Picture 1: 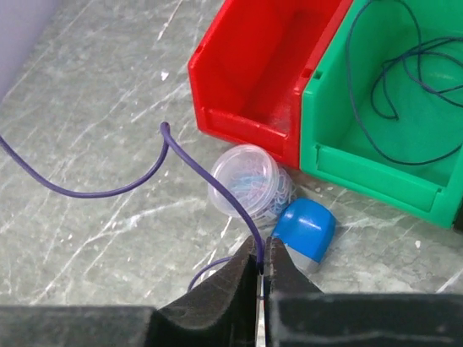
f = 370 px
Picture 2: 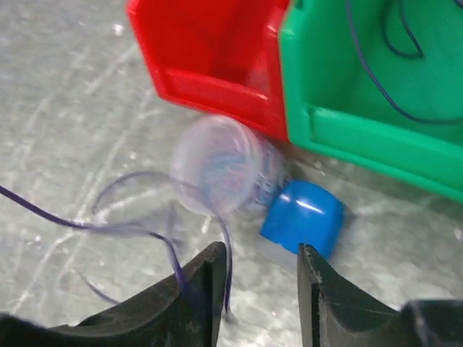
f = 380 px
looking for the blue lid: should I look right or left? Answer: Right
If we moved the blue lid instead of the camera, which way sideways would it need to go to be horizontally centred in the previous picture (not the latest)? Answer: Left
